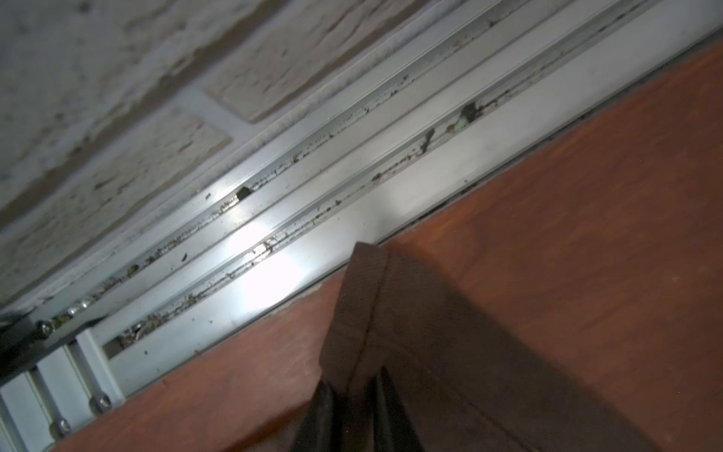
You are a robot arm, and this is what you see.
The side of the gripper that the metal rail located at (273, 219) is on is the left.
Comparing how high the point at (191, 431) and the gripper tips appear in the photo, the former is lower.
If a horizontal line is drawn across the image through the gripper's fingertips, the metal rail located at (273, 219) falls above it.
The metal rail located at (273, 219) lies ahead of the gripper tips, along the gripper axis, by 0.056 meters.
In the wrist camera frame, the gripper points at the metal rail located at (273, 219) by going up.
